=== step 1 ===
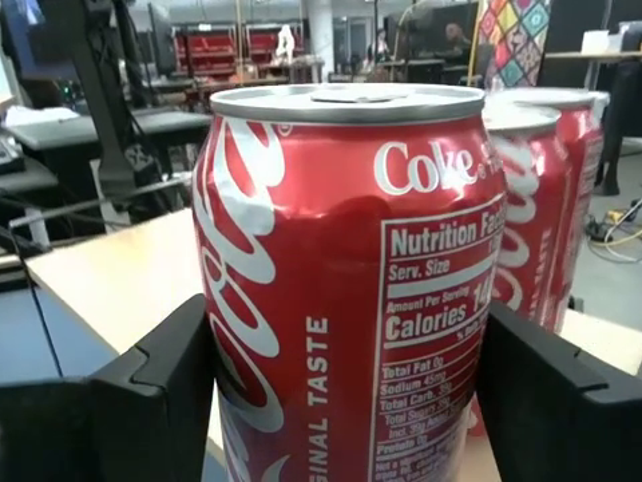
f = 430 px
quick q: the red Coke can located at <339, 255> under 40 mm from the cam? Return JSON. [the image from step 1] {"value": false}
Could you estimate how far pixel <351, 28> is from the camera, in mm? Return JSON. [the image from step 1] {"value_mm": 5222}
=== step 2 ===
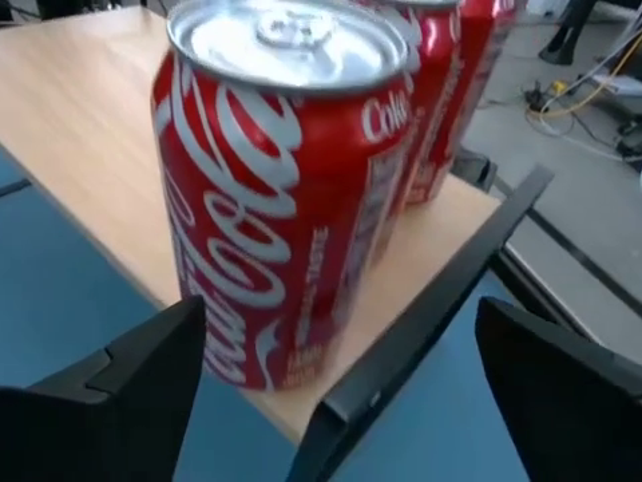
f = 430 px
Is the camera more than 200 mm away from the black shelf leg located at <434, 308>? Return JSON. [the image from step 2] {"value": false}
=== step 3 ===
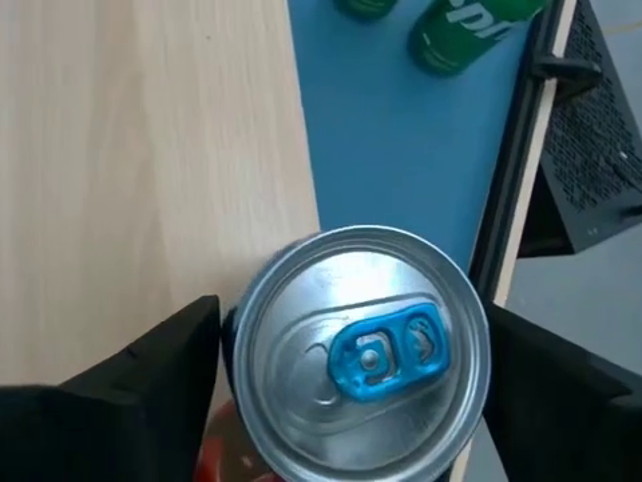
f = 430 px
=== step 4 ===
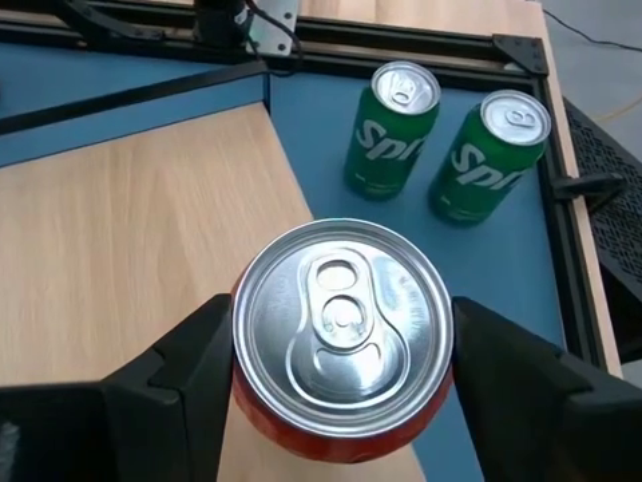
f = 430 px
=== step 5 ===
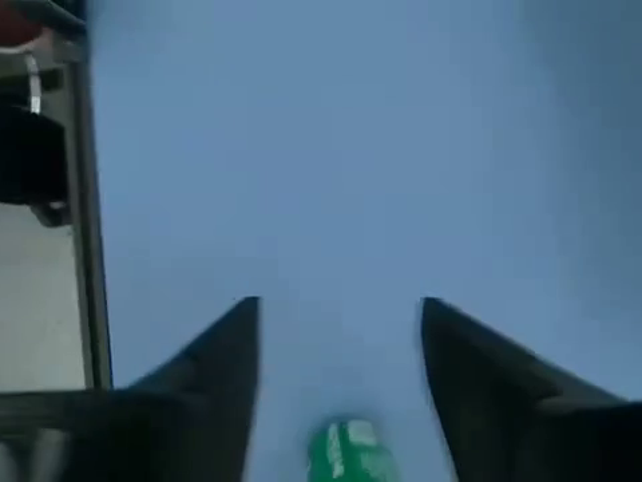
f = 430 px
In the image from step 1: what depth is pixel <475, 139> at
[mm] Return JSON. {"value_mm": 72}
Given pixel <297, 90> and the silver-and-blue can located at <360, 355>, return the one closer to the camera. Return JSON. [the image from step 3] {"value": "silver-and-blue can located at <360, 355>"}
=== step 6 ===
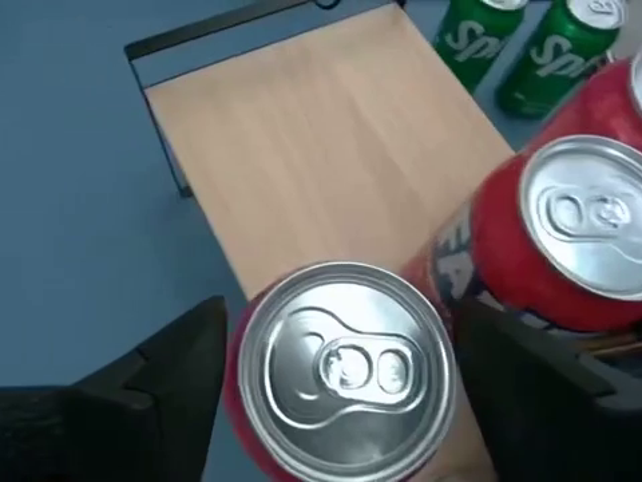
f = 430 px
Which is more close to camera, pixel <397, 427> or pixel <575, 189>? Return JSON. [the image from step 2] {"value": "pixel <397, 427>"}
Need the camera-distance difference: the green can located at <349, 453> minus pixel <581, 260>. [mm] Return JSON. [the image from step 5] {"value_mm": -50}
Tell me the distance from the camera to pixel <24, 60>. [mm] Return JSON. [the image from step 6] {"value_mm": 441}
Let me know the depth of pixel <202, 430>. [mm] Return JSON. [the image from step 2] {"value_mm": 290}
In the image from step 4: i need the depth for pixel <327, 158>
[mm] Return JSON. {"value_mm": 449}
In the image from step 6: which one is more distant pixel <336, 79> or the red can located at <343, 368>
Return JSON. {"value": "pixel <336, 79>"}
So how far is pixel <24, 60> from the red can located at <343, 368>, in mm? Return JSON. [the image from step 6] {"value_mm": 518}
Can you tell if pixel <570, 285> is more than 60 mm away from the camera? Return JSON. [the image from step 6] {"value": true}
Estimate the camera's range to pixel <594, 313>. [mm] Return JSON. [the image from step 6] {"value_mm": 123}
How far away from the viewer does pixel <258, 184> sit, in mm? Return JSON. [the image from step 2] {"value_mm": 90}
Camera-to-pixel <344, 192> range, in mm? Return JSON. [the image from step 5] {"value_mm": 286}
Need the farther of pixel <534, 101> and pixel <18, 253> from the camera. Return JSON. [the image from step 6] {"value": "pixel <534, 101>"}
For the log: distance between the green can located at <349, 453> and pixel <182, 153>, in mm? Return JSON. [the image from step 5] {"value_mm": 212}
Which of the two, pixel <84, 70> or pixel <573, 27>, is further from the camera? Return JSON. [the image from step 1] {"value": "pixel <573, 27>"}
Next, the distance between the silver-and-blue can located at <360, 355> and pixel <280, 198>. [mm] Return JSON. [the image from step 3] {"value_mm": 136}
